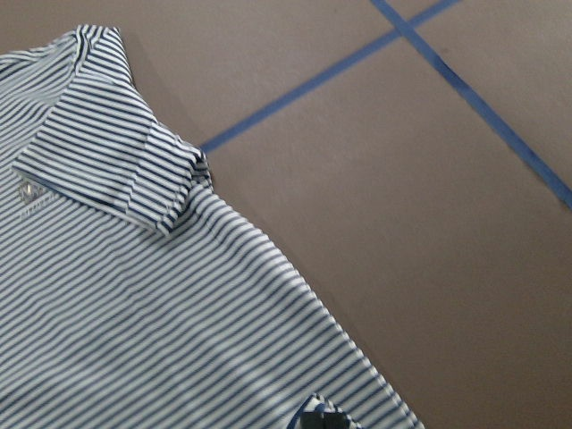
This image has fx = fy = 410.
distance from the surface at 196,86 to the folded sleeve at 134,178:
10.1 cm
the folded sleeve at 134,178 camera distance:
31.0 cm
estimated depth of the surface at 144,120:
32.7 cm
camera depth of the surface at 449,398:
24.2 cm
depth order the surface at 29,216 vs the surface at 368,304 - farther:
the surface at 29,216
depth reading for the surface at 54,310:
29.6 cm
